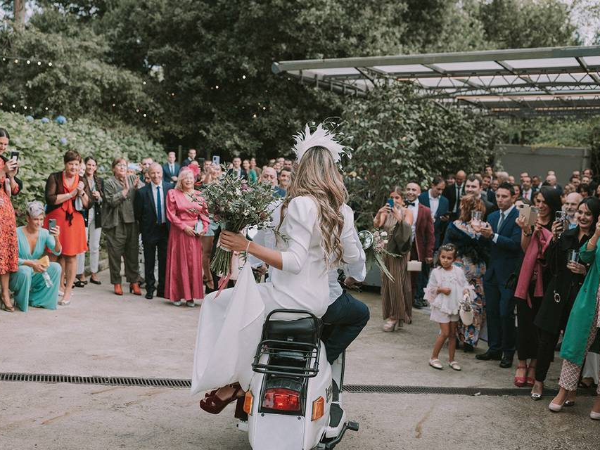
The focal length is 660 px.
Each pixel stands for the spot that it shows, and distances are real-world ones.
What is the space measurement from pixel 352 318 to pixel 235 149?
20.7 m

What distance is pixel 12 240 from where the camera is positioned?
8035 mm

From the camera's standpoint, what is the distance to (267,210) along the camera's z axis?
13.2 feet

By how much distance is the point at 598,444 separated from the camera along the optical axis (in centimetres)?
509

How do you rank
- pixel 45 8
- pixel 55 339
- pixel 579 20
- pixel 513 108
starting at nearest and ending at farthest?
pixel 55 339 → pixel 513 108 → pixel 45 8 → pixel 579 20

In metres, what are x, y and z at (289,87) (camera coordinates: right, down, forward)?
(-0.39, -5.04, 24.26)

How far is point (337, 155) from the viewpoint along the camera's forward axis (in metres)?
4.28

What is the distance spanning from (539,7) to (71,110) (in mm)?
25434

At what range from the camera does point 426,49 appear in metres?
25.0

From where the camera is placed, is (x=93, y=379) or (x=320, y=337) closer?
(x=320, y=337)

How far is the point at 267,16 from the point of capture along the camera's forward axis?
75.2 feet

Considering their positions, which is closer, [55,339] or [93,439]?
[93,439]

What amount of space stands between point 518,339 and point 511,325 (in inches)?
23.7

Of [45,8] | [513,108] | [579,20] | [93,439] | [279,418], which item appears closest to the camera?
[279,418]

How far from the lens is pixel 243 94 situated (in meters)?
25.3

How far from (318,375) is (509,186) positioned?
440cm

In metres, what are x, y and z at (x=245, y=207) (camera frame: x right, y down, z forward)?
(-0.32, -0.10, 3.86)

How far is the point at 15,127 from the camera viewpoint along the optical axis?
11873mm

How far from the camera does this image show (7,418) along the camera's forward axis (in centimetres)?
484

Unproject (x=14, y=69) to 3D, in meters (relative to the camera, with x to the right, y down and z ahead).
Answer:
(-9.81, -5.33, 22.64)

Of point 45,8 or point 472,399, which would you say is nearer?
point 472,399

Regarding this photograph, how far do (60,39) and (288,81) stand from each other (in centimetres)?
796

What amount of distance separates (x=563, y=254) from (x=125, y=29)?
944 inches
